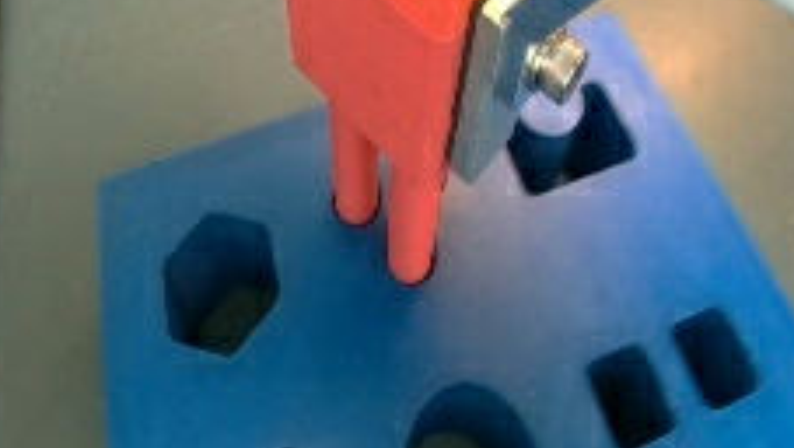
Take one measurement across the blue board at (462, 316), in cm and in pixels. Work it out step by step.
Real size: about 23.7 cm
Edge pixels: (106, 316), (792, 316)
Size in the image = 792 - 106 = 686 px
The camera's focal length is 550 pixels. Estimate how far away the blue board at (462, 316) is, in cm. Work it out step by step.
Distance = focal length * real size / size in the image = 550 * 23.7 / 686 = 19.0 cm
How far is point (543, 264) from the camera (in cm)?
19.6
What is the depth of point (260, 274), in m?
0.23
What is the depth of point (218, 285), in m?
0.23
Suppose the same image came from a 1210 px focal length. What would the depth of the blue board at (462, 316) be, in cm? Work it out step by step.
Distance = focal length * real size / size in the image = 1210 * 23.7 / 686 = 41.8 cm
